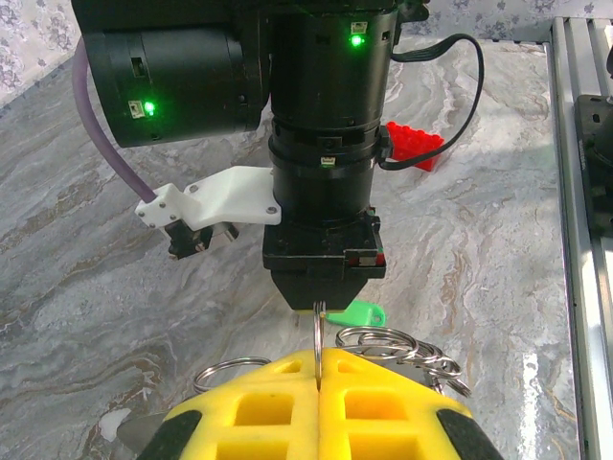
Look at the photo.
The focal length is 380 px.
How far across, left or right, is the green key at [364, 312] from the jaws? Answer: 37 mm to the right.
Quick check: fingertips to the green key at [364, 312], along the approach axis, how far? Answer: 160 mm.
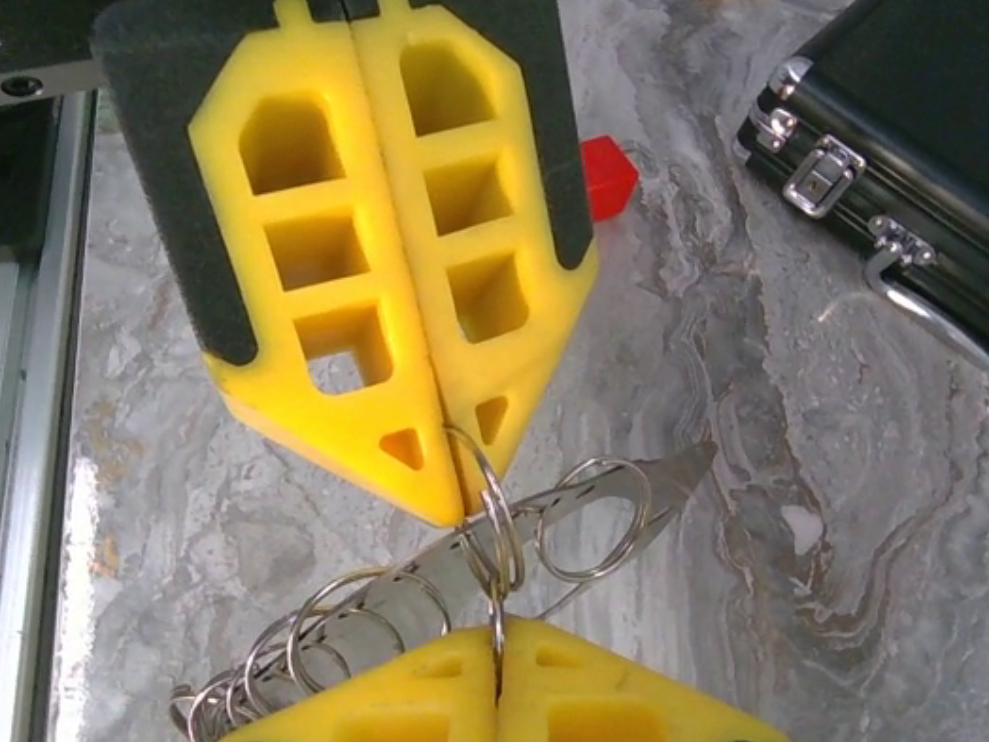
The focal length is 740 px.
How far across, left or right, is the metal strip from the jaws? Answer: 66 mm to the right.
Quick check: fingertips to the metal strip, along the approach axis, how far? Answer: 191 mm.
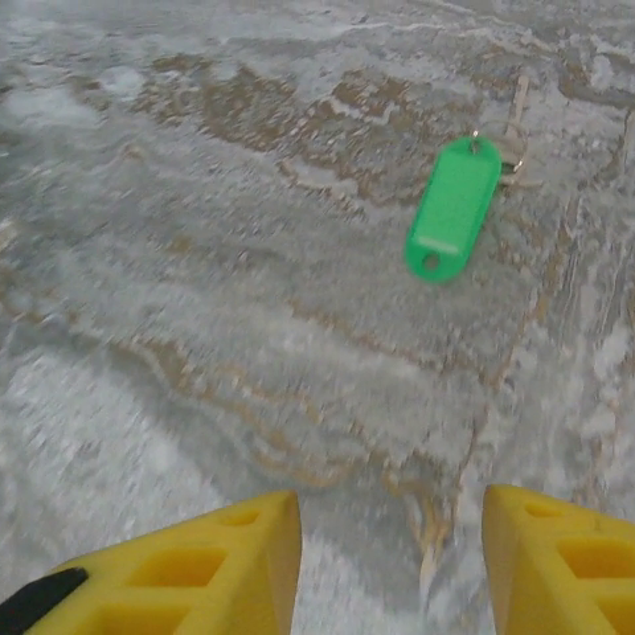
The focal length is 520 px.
How far across, left or right, is the green key from the jaws? Answer: 20 mm to the right.
Quick check: fingertips to the green key, along the approach axis, how far? Answer: 94 mm.
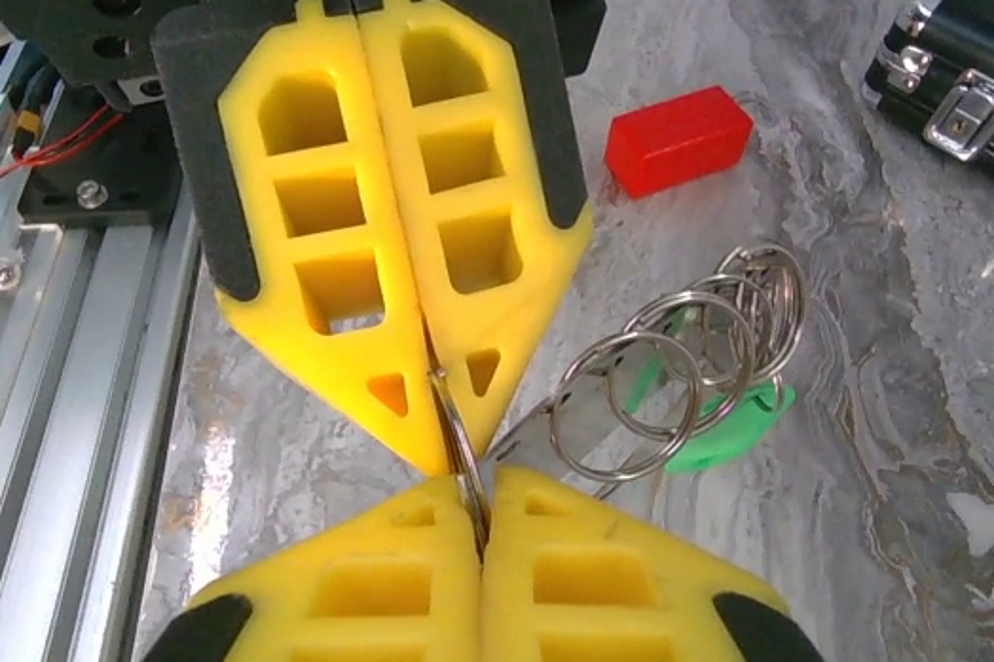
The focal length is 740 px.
How far across, left or right, is the red block at [680, 139] from the jaws? Answer: 93 mm to the right.
Quick check: fingertips to the red block at [680, 139], along the approach axis, how far? Answer: 250 mm.
